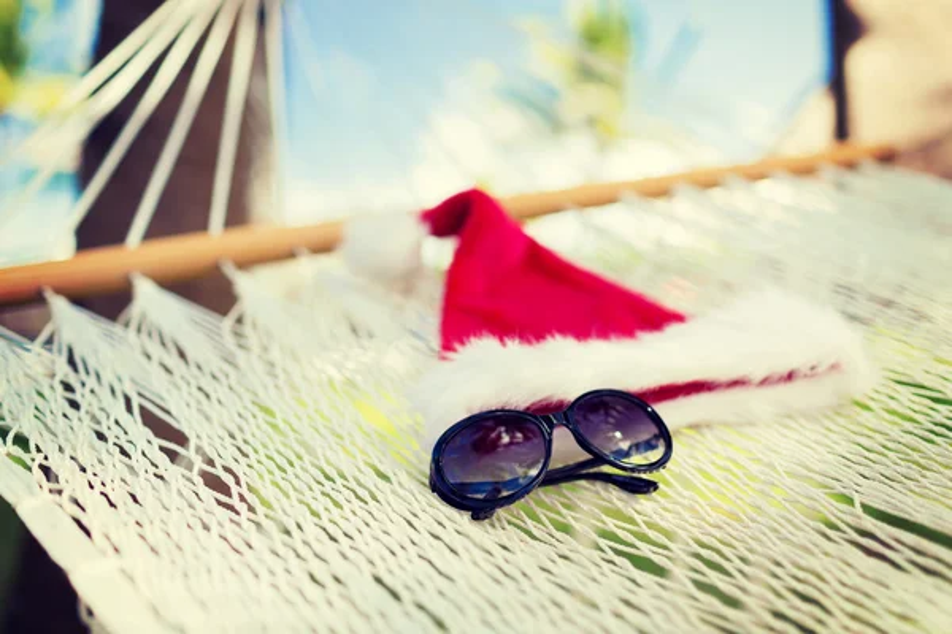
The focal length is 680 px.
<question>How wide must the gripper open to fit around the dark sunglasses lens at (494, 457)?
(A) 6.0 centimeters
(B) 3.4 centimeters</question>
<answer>(A)</answer>
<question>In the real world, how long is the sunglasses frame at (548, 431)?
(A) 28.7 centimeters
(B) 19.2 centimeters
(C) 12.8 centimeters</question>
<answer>(C)</answer>
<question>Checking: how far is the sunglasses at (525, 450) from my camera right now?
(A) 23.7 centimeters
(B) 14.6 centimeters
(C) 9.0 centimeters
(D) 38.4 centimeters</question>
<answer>(D)</answer>
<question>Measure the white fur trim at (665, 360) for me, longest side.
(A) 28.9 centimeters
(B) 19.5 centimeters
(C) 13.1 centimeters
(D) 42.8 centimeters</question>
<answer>(A)</answer>
